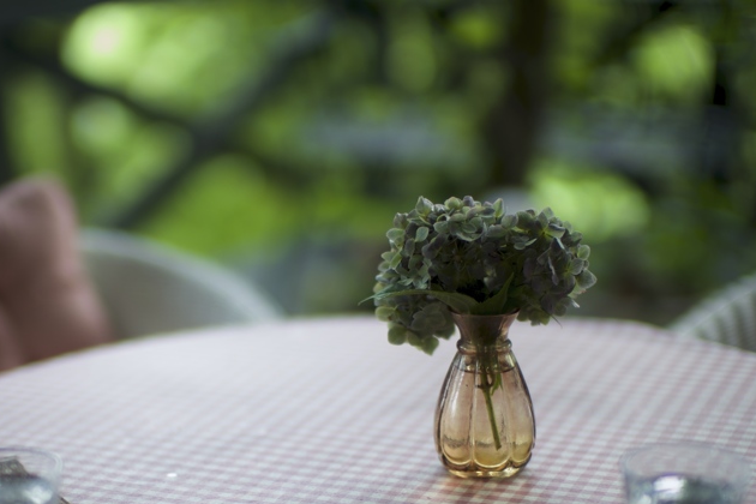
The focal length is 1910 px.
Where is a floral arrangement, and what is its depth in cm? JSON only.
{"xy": [475, 268], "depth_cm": 152.0}
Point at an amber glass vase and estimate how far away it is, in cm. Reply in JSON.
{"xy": [485, 403], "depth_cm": 157.9}
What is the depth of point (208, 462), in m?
1.64
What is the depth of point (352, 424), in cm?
173.6
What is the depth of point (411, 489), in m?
1.58
